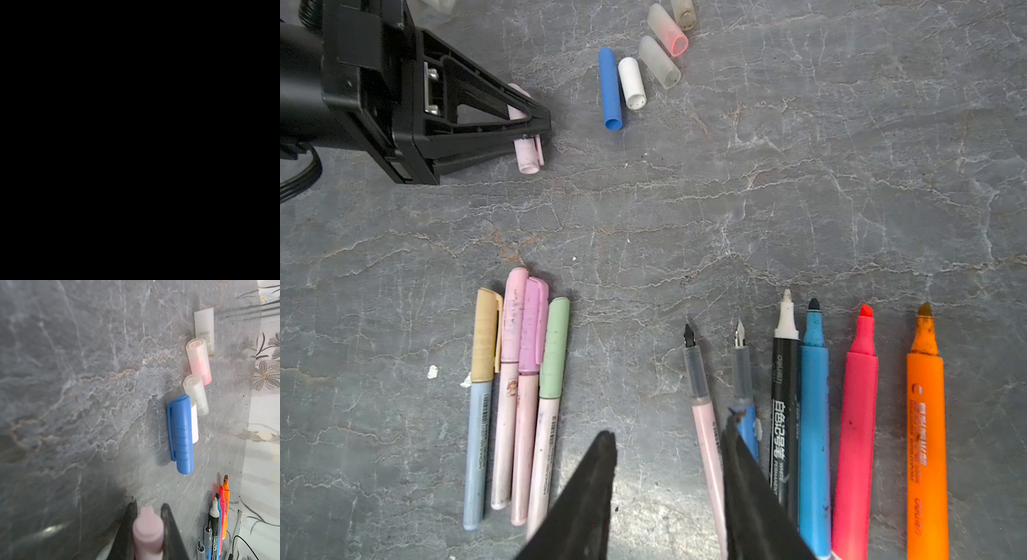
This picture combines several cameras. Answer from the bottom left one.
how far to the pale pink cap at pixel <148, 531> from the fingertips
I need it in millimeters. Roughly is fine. 26 millimetres
